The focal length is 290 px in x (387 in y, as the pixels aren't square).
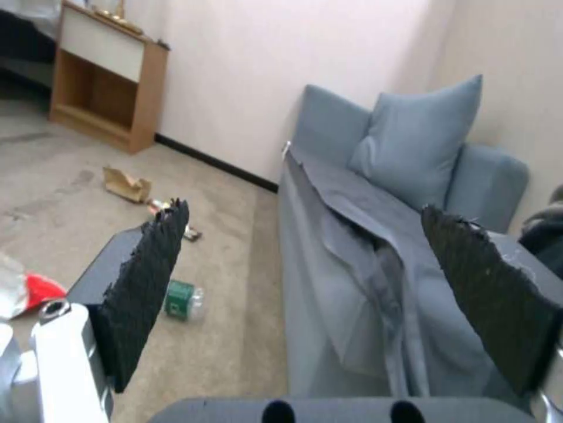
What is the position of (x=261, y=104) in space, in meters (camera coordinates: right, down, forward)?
(-0.132, -0.522, 1.837)

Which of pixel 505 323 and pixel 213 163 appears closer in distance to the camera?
pixel 505 323

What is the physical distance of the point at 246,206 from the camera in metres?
1.532

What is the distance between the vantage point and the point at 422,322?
42.9 cm

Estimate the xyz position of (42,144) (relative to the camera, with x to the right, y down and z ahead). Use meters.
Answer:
(-0.979, -0.210, 1.161)

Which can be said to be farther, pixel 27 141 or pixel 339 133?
pixel 339 133

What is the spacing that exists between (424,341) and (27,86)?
2.241m

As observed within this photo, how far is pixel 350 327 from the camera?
445 mm

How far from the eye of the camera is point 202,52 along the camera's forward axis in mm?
1759

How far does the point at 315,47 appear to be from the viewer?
5.841 feet

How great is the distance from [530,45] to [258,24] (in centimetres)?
133.5

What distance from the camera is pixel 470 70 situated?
146.4 centimetres

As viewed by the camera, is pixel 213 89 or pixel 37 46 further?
pixel 213 89

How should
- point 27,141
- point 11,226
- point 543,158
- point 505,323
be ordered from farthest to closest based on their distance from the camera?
point 27,141, point 543,158, point 11,226, point 505,323

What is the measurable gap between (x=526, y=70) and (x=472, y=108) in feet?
0.659

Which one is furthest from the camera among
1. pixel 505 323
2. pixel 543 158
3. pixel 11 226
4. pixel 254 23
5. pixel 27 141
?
pixel 254 23

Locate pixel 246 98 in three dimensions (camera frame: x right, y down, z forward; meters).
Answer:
(-0.225, -0.547, 1.825)

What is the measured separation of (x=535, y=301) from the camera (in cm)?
7.4

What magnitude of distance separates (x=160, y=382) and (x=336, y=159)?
1.413 metres

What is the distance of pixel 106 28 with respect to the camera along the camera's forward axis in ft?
4.406

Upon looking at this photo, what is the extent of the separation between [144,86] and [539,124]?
1.713 meters

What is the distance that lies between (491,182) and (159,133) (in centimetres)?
177.7

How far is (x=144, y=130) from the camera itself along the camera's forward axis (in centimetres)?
159.9
